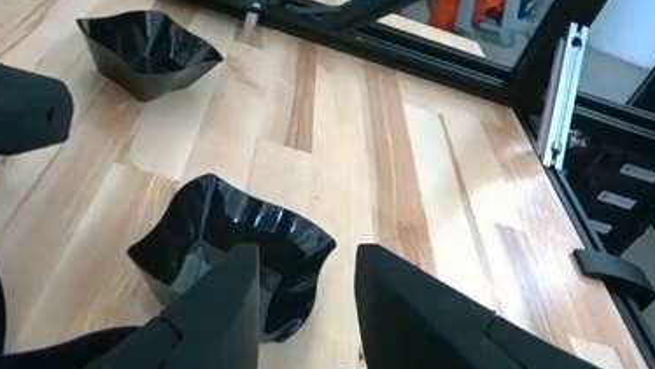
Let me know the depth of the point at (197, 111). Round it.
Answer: 42 cm
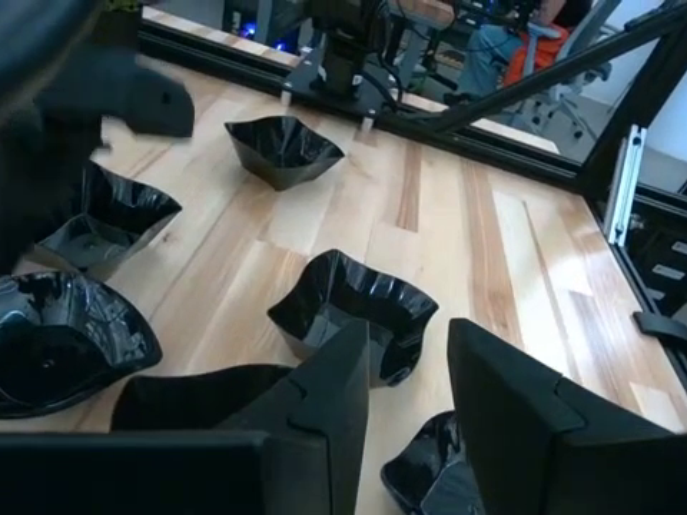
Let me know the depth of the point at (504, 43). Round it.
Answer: 249 cm
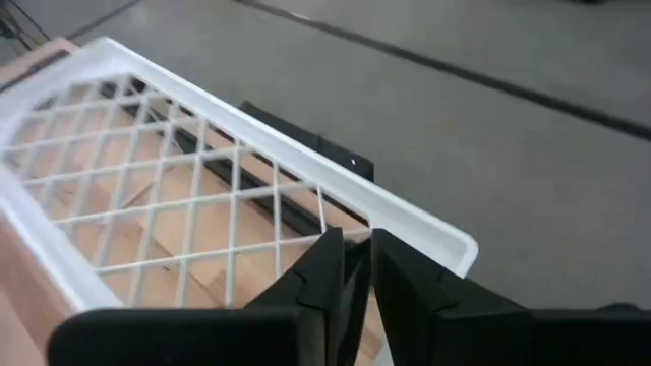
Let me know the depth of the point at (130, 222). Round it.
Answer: 36 cm
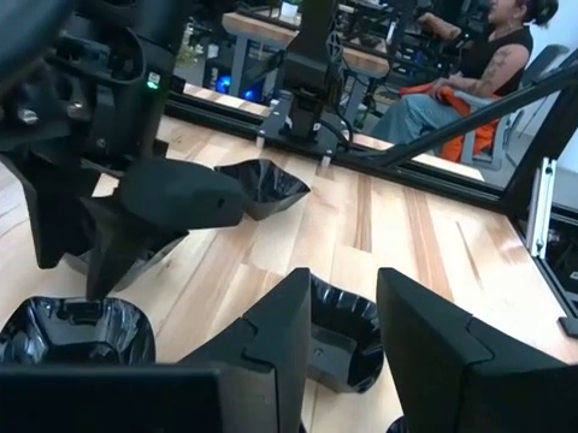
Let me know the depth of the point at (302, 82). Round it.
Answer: 55 cm
